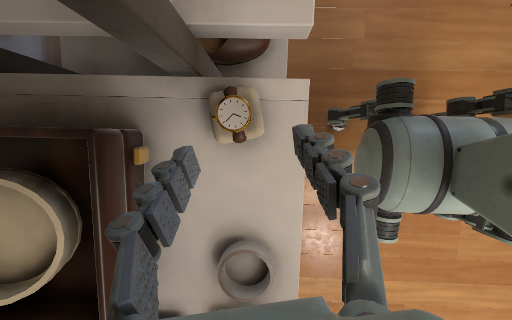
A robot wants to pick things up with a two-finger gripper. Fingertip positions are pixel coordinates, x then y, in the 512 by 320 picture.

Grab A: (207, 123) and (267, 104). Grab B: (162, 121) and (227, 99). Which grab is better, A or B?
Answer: A

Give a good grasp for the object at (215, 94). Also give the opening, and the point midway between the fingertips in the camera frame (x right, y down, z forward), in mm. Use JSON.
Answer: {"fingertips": [[203, 123], [272, 110]], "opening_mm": 72, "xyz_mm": [-18, -43, 223]}

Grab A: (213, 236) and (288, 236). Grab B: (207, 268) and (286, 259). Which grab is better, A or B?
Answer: B

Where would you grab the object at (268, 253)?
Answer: [[210, 262], [284, 271]]

